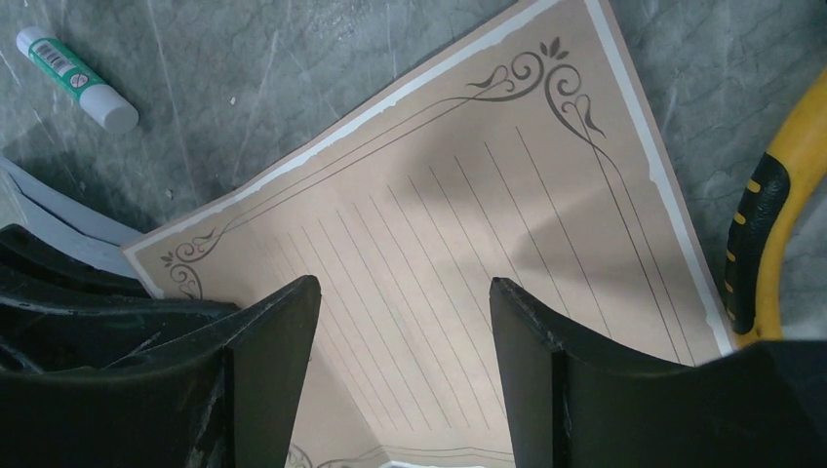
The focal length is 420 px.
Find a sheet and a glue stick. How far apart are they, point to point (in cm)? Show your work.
Sheet: pixel (492, 173), depth ≈ 15.5 cm
Glue stick: pixel (113, 112), depth ≈ 23.4 cm
Gap across the image ≈ 20.3 cm
Depth gap = 23.4 - 15.5 = 7.9 cm
Total distance = √(gap across the image² + depth gap²) = √(20.3² + 7.9²) = 21.8 cm
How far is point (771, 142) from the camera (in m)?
0.11
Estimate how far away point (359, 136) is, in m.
0.18
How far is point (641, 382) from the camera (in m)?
0.05
